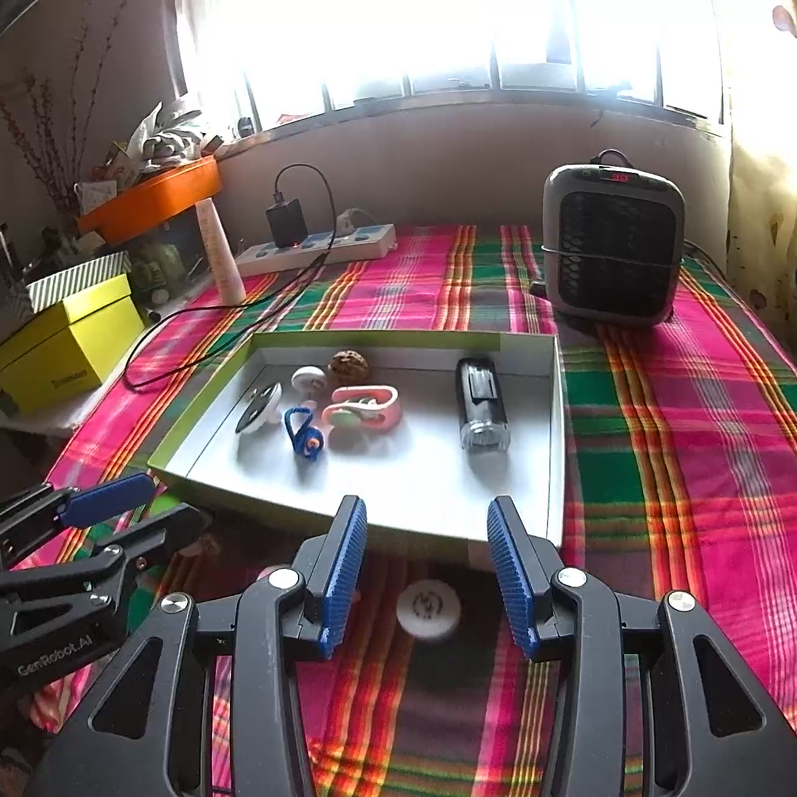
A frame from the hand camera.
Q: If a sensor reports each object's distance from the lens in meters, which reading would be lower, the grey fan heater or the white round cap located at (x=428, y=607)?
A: the white round cap
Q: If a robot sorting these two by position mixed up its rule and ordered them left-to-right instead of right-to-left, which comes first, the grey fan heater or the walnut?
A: the walnut
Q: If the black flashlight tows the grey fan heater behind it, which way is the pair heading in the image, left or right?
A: left
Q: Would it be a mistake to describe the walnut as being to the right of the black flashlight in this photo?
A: yes
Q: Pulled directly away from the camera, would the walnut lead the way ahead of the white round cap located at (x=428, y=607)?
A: yes
